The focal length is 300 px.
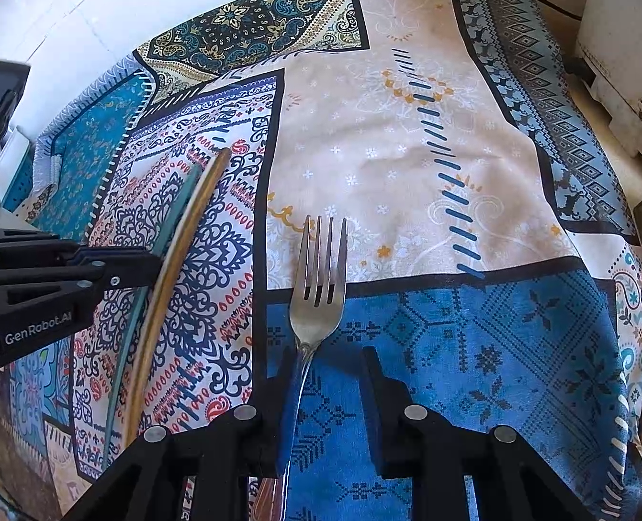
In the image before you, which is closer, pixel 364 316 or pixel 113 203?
pixel 364 316

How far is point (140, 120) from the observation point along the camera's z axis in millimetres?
248

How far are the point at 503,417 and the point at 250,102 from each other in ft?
0.854

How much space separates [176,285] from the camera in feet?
0.514

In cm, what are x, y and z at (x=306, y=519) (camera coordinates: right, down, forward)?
(-0.8, 11.9, 9.8)

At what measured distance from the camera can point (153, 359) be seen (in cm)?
14.4

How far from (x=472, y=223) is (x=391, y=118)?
85 millimetres

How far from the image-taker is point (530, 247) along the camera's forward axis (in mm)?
117

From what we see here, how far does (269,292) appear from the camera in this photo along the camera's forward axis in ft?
0.469

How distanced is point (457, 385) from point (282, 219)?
118mm

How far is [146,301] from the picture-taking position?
15.9 centimetres

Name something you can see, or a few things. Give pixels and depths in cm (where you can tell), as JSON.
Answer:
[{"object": "white wall", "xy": [73, 11]}, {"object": "silver fork", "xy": [316, 283], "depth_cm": 13.6}, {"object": "patchwork tablecloth", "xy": [408, 149], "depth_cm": 15.6}]

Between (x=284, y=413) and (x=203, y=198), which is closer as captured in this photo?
(x=284, y=413)

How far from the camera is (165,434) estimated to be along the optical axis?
0.197 ft

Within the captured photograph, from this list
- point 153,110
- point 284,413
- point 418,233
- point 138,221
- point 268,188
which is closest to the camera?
point 284,413

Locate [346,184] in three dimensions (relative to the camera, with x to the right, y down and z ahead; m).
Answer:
(0.014, -0.041, 0.155)

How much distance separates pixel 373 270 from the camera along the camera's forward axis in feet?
0.446

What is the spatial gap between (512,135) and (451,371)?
0.143m
